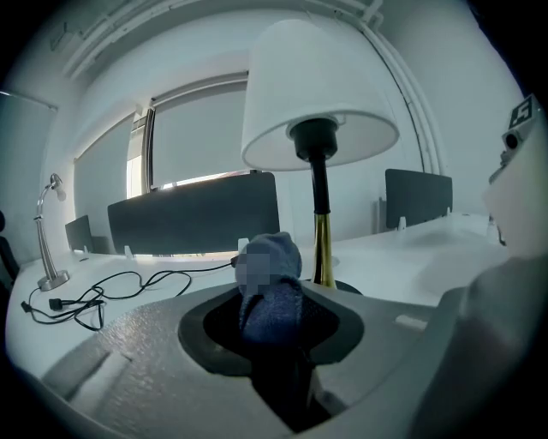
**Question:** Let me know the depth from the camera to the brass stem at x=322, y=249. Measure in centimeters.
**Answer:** Around 13.4 centimeters

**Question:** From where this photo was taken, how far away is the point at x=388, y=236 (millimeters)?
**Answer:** Around 412 millimeters

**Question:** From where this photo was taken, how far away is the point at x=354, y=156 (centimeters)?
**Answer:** Around 14.7 centimeters

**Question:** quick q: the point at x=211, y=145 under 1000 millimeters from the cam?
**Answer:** Yes

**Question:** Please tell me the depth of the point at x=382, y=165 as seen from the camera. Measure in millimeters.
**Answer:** Around 521 millimeters

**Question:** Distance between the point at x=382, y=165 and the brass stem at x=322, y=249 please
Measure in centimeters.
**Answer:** Around 70.5 centimeters

